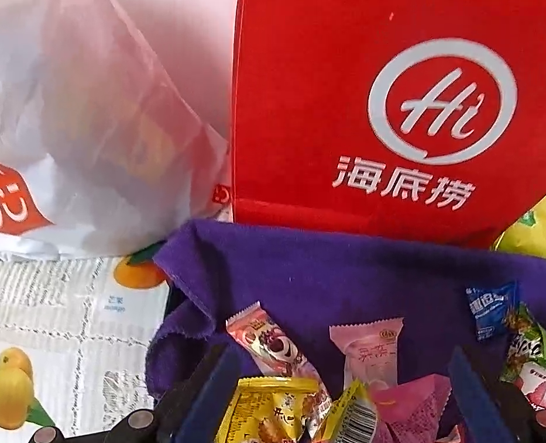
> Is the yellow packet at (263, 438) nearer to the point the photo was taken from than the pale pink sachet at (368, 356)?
yes
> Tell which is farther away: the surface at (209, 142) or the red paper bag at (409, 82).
surface at (209, 142)
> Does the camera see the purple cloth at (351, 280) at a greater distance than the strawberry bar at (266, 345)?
yes
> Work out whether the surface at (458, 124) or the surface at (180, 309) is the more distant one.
surface at (180, 309)
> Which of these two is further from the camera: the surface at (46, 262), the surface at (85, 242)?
surface at (46, 262)
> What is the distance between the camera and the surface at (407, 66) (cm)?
15.4
